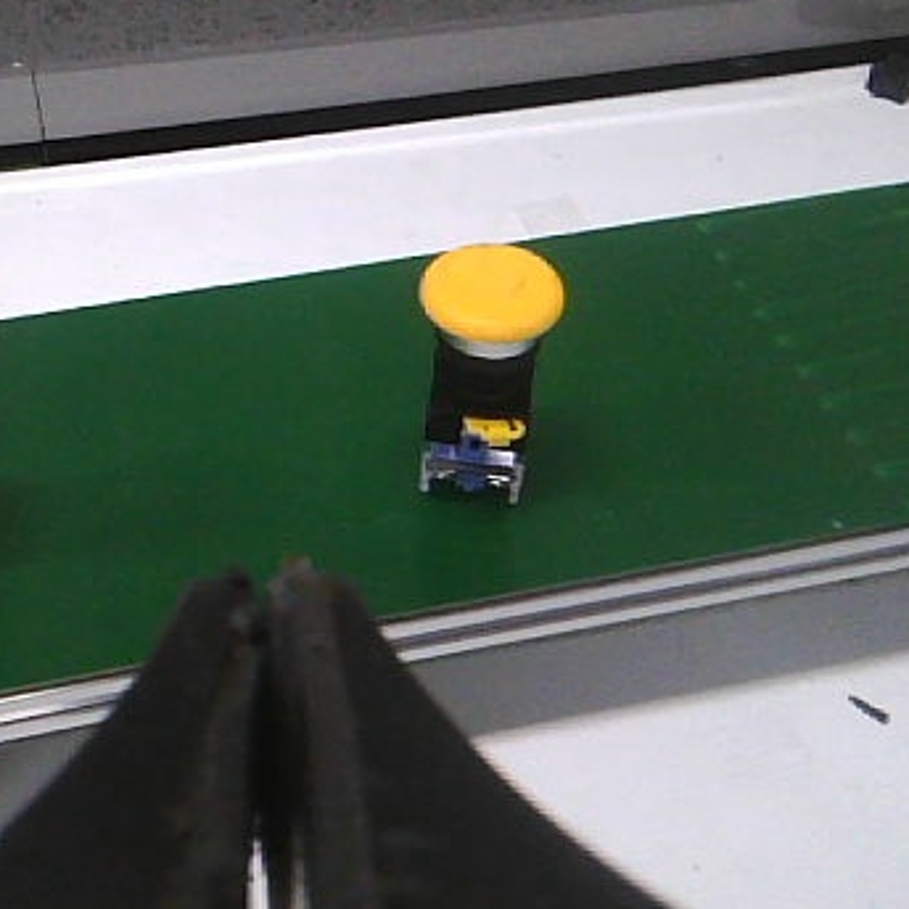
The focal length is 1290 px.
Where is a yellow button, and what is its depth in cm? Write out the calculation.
Location: (482, 291)
Endpoints: (421, 294), (564, 294)
Size in pixels = 564 − 421 = 143 px
Actual size ≈ 3.7 cm
Distance = focal length × actual size / size in pixels = 1290 × 3.7 / 143 = 33.4 cm
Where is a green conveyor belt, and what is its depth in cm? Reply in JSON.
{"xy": [857, 360], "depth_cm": 42.1}
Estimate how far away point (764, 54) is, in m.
0.66
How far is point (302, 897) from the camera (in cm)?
8.9
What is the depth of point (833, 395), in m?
0.41
